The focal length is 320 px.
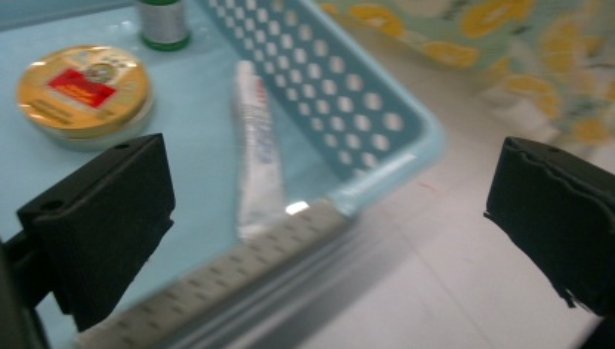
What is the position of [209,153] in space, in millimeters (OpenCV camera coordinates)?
(-64, -14, 209)

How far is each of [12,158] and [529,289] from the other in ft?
1.055

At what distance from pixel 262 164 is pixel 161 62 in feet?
0.421

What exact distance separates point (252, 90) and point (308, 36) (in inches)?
2.17

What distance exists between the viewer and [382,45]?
11.94 inches

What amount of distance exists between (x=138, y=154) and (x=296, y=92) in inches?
6.03

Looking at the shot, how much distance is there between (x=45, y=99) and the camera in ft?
0.605

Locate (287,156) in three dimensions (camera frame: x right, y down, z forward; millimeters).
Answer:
(-13, -12, 216)

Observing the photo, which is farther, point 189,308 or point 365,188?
point 365,188

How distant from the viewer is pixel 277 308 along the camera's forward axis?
16.8cm

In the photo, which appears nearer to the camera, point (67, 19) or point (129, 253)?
point (129, 253)

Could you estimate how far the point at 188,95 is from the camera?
9.12 inches

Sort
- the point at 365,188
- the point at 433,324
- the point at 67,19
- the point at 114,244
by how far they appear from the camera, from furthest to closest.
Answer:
the point at 67,19, the point at 433,324, the point at 365,188, the point at 114,244

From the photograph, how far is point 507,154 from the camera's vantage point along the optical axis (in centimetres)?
7.8

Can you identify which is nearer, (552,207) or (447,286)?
(552,207)

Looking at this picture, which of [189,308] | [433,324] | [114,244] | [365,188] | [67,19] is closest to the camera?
[114,244]

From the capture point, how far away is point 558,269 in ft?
0.217

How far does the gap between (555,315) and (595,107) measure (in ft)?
0.478

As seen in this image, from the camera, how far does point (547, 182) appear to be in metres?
0.068

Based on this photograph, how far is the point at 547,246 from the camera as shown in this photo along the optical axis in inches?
2.70

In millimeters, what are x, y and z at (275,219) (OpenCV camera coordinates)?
(-18, 25, 180)

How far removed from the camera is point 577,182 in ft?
0.204

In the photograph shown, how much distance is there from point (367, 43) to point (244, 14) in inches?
4.90
